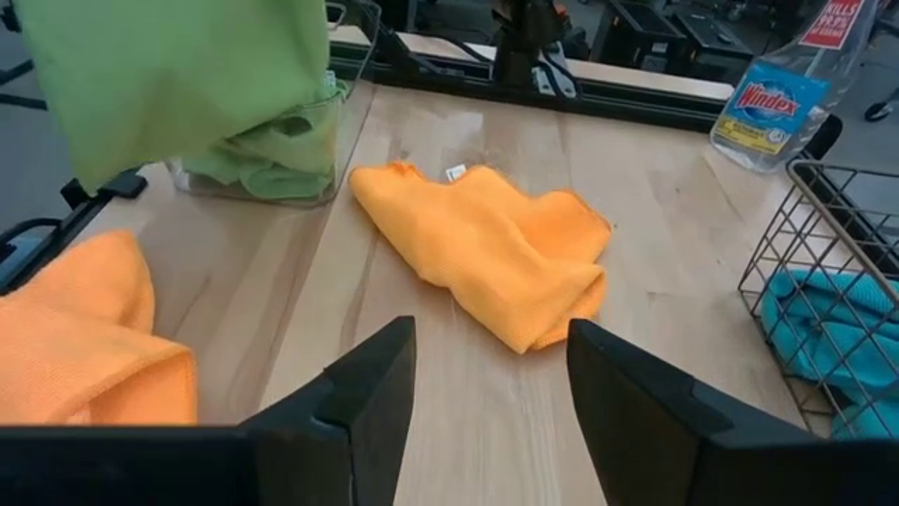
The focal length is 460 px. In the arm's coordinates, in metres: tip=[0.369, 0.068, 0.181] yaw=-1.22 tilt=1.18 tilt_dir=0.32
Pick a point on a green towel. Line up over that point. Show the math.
Green towel: pixel (184, 70)
Spot straight below the gripper: below the image
Error right in the image ≈ -0.167 m
Error up in the image ≈ 0.201 m
Image right, in the arm's axes = (cos(yaw), sin(yaw)) = (cos(-1.22), sin(-1.22)) = (0.344, -0.939)
Image up, in the arm's axes = (-sin(yaw), cos(yaw)) = (0.939, 0.344)
Move = error right × image right + error up × image up = -0.167 × (0.344, -0.939) + 0.201 × (0.939, 0.344) = (0.131, 0.226) m
New position = tip + move = (0.369, 0.068) + (0.131, 0.226) = (0.500, 0.294) m
Distance to move = √(0.131² + 0.226²) = 0.261 m
Lined up to begin with (within 0.02 m)? 0.261 ≥ 0.02, so no
